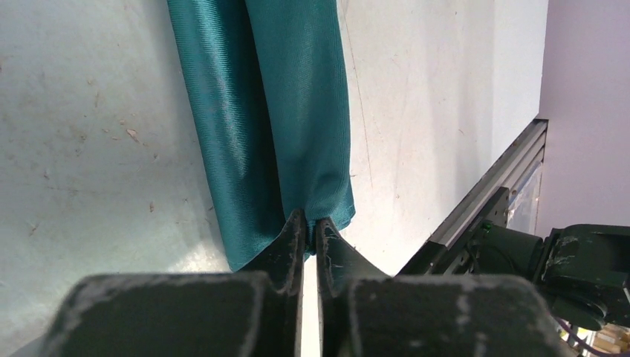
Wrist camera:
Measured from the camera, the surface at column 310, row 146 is 14.9 cm away.
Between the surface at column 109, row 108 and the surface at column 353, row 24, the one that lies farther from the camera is the surface at column 353, row 24.
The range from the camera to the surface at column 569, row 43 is 48.5 cm.
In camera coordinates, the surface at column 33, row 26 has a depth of 9.4 cm.
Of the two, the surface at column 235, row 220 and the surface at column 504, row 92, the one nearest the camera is the surface at column 235, row 220.
